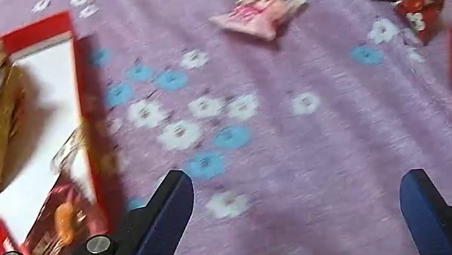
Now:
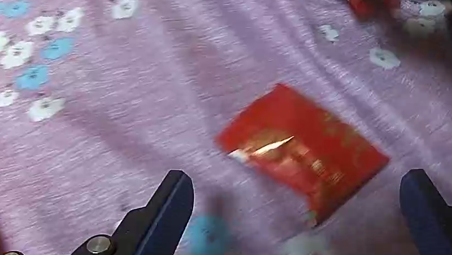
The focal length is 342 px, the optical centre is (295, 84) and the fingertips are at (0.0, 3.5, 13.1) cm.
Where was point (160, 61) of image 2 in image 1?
[350, 168]
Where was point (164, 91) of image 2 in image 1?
[357, 200]
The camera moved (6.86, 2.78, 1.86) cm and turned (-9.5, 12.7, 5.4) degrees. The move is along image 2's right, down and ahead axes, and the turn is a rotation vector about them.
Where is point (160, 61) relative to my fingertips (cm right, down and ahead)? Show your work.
In image 1: (350, 168)
Lens distortion: too large to triangulate
Depth ~ 18.4 cm
Right of the camera ~ -7.7 cm
Down from the camera ~ -1.3 cm
From the fingertips = (right, down, depth) - fingertips = (-7.7, -1.3, 18.4) - (0.0, 3.5, 13.1) = (-7.7, -4.8, 5.3) cm
Would the fingertips close on that exact spot? no
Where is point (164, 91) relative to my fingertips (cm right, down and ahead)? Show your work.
In image 1: (357, 200)
Lens distortion: too large to triangulate
Depth ~ 17.4 cm
Right of the camera ~ -7.0 cm
Down from the camera ~ 0.4 cm
From the fingertips = (right, down, depth) - fingertips = (-7.0, 0.4, 17.4) - (0.0, 3.5, 13.1) = (-7.0, -3.1, 4.3) cm
Would the fingertips close on that exact spot? no
